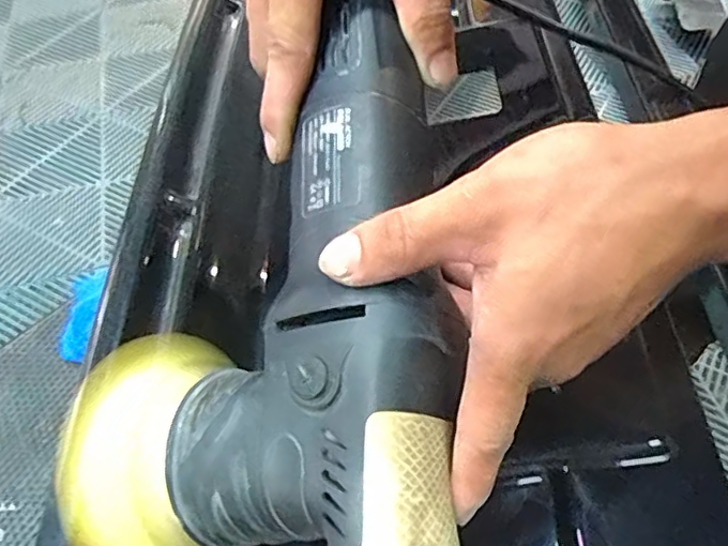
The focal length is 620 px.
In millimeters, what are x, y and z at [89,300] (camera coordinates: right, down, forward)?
(-399, 41, 931)

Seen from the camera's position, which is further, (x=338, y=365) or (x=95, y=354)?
(x=95, y=354)

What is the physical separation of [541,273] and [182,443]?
15.1 cm

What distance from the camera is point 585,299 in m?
0.196

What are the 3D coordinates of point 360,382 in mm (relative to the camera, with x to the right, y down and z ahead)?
(-1, 39, 216)

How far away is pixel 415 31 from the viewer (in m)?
0.278

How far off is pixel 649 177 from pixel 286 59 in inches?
6.17

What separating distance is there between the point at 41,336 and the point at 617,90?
2.764 ft

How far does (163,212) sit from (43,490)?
559 mm

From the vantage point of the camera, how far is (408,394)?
0.218m

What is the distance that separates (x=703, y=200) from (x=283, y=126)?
0.171 meters

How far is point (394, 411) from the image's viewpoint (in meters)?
0.213

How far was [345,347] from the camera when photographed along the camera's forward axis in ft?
0.724

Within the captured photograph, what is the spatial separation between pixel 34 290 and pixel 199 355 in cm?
78.6

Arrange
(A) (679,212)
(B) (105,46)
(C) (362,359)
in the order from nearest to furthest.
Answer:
1. (A) (679,212)
2. (C) (362,359)
3. (B) (105,46)

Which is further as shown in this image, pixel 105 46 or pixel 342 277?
pixel 105 46

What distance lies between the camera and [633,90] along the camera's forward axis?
2.458ft

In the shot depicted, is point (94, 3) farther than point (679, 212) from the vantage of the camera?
Yes

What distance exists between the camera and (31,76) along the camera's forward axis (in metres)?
1.274

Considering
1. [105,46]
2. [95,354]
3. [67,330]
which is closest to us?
[95,354]

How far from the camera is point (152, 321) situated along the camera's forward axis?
1.153 feet

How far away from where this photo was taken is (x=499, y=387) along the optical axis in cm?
20.6

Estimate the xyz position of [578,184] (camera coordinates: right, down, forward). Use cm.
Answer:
(6.8, -2.8, 19.3)
